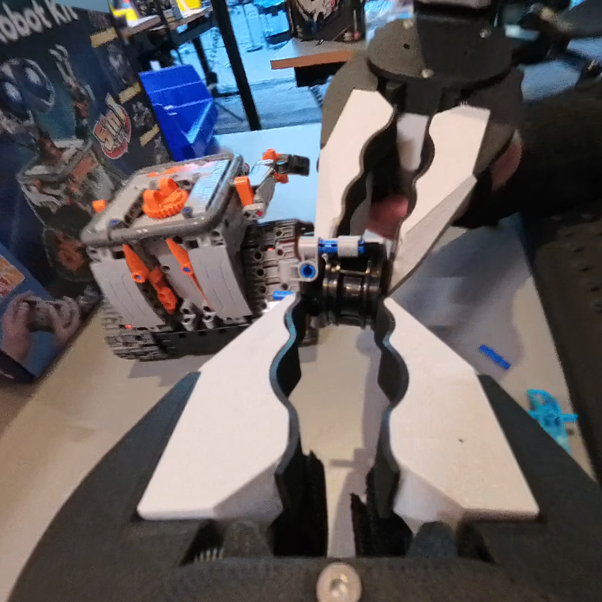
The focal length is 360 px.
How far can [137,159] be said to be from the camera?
0.449m

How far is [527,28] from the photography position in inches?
19.55

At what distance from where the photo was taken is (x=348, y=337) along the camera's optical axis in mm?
282

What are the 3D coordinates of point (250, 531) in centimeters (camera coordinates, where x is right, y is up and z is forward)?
(-0.8, -3.8, 5.7)

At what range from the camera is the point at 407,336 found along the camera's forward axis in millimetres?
104

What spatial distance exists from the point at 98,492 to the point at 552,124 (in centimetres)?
34.4

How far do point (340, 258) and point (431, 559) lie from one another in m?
0.104

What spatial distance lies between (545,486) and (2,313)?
0.364 metres

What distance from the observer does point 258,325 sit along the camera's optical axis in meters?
0.114

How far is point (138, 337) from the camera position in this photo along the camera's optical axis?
0.287m

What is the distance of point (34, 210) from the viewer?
334mm

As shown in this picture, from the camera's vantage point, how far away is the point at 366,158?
0.179 m

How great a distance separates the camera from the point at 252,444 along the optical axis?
0.240ft

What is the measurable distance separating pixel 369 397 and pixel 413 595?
200 millimetres

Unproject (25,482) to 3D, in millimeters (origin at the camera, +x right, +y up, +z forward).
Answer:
(-182, -124, 259)

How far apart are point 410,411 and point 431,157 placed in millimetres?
131

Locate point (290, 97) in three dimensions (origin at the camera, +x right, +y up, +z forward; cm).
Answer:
(-4.4, 173.4, 339.0)
